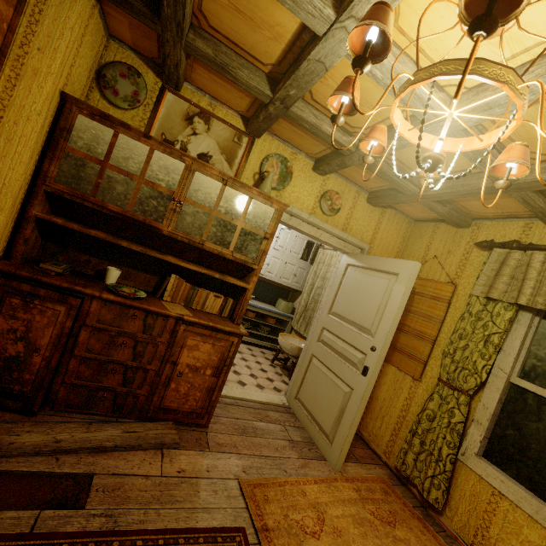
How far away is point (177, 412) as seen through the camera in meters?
2.39

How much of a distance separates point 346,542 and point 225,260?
95.5 inches

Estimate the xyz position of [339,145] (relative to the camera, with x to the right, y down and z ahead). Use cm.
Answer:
(59, -113, 242)

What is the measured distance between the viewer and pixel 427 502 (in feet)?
8.39

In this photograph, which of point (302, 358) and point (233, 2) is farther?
point (302, 358)

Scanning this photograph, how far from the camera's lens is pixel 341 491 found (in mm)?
2336

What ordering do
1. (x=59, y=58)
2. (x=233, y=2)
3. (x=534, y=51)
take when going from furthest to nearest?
(x=59, y=58)
(x=233, y=2)
(x=534, y=51)

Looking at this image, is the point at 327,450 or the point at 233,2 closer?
the point at 233,2

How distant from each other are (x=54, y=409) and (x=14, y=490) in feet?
2.14

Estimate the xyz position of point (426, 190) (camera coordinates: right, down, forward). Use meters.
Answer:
(1.50, -0.81, 2.68)

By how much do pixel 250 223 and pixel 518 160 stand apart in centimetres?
183

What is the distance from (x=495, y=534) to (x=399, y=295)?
193 cm

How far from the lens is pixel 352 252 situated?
3.47 meters

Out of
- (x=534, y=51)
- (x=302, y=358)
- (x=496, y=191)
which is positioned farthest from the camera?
(x=302, y=358)

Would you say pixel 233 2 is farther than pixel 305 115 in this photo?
No

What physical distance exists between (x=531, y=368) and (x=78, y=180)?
12.8 feet

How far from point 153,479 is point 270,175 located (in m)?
2.62

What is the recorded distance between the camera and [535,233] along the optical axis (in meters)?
2.52

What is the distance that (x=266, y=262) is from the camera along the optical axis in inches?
211

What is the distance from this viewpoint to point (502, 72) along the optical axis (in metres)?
0.89

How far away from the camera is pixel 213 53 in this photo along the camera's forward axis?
1.90 m

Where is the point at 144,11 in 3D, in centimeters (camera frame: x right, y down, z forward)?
(-81, -166, 173)

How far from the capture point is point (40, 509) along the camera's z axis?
1.40 metres
